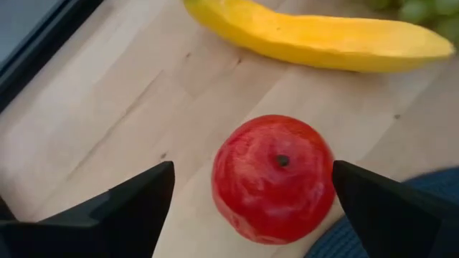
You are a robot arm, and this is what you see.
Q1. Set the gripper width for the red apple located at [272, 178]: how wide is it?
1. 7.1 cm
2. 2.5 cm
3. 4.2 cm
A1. 1

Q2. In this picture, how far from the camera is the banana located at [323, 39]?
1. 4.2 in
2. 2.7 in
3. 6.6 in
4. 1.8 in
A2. 3

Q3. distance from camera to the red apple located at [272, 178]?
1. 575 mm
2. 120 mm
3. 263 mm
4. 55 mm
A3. 2

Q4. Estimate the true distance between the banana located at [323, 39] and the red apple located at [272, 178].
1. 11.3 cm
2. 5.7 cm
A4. 1

